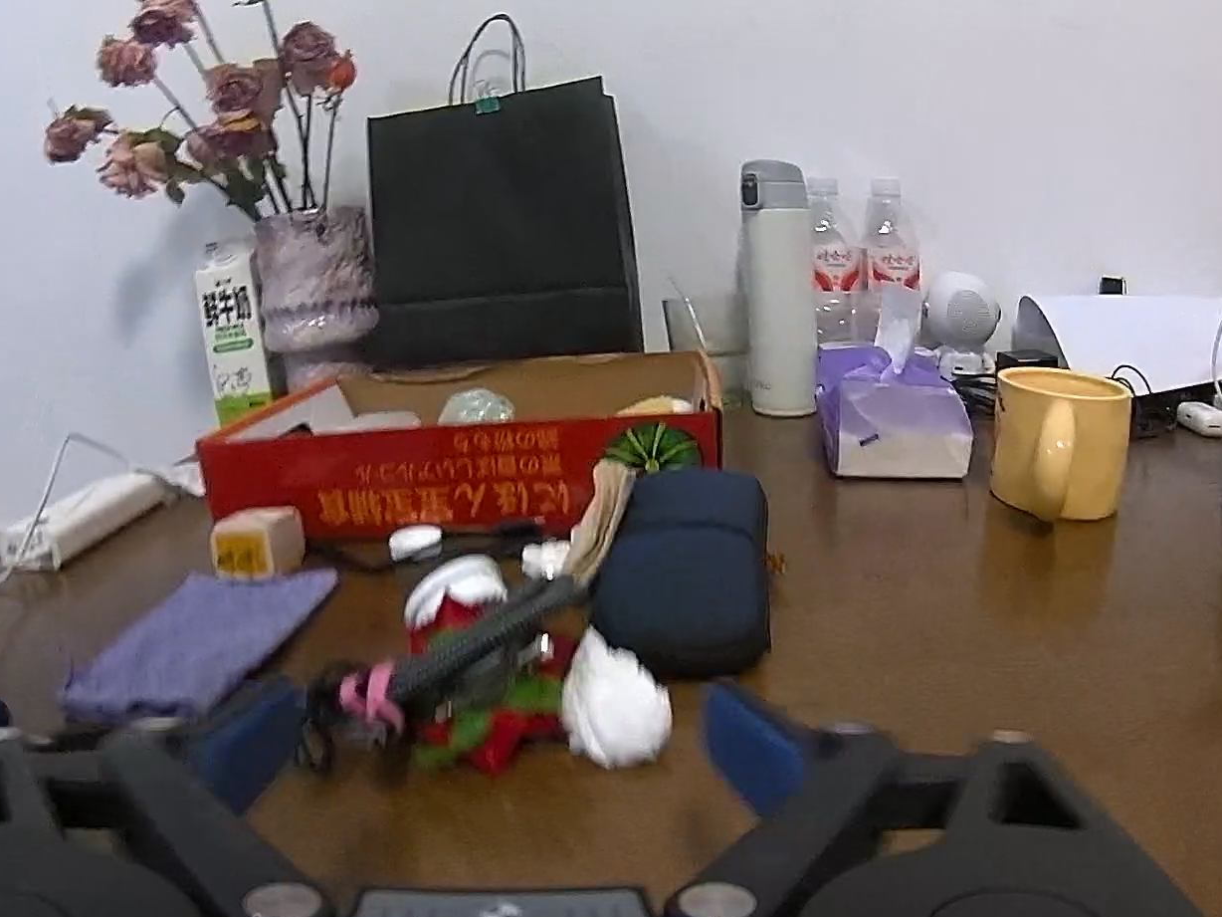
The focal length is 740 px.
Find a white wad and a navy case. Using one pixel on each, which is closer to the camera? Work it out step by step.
White wad: pixel (616, 705), depth ~ 23.2 cm
Navy case: pixel (686, 585), depth ~ 28.5 cm
Comparison: 23.2 < 28.5
Answer: white wad
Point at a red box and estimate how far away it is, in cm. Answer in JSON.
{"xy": [462, 481], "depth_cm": 42.2}
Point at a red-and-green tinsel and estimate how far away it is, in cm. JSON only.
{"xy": [492, 730], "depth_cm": 23.5}
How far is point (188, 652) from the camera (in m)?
0.320
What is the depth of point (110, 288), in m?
0.922
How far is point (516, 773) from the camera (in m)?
0.233
